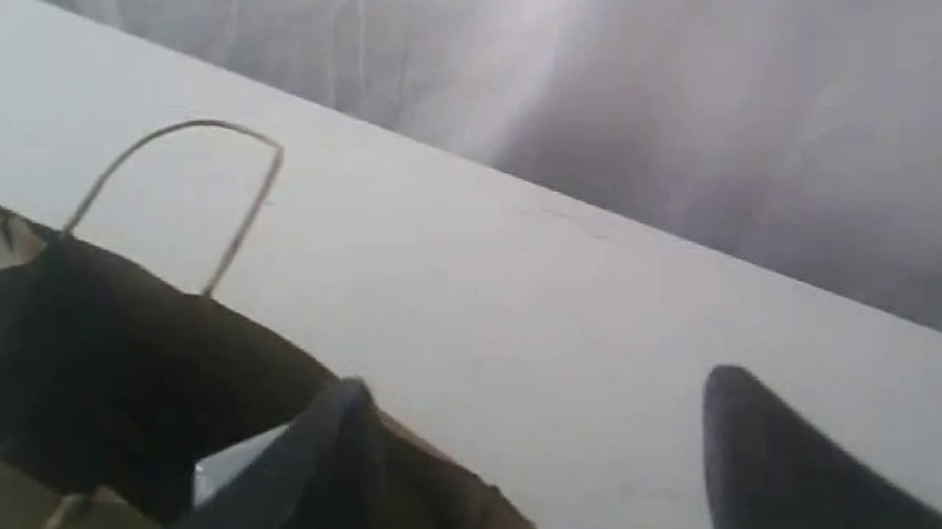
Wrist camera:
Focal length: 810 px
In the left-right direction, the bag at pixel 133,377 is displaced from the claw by 167 millimeters left.
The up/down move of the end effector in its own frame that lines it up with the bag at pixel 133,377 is 114 millimeters down.
